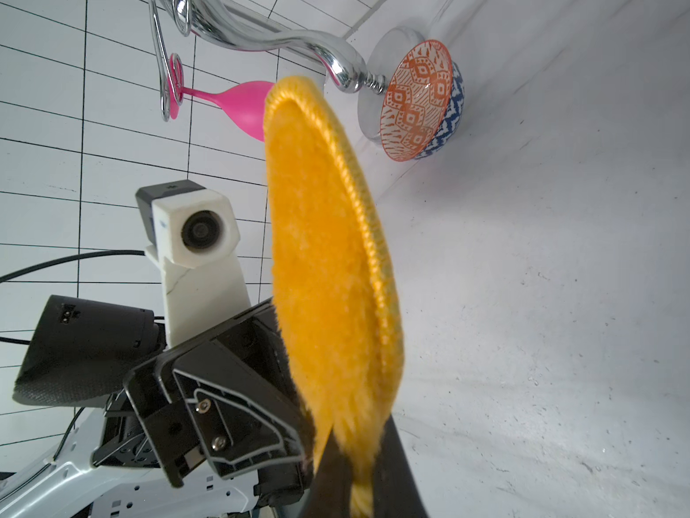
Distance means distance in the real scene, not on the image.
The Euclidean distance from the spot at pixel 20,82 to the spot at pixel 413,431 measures 0.81 metres.
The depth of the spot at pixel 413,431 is 0.37 metres.
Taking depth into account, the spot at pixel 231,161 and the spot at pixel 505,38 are 0.59 metres apart.
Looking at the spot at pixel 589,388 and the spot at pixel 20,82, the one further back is the spot at pixel 20,82.
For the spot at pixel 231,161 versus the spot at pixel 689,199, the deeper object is the spot at pixel 231,161.
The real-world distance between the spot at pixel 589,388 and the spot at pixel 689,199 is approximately 0.13 metres.
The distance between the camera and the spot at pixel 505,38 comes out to 0.29 metres.
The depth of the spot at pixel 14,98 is 0.53 metres.
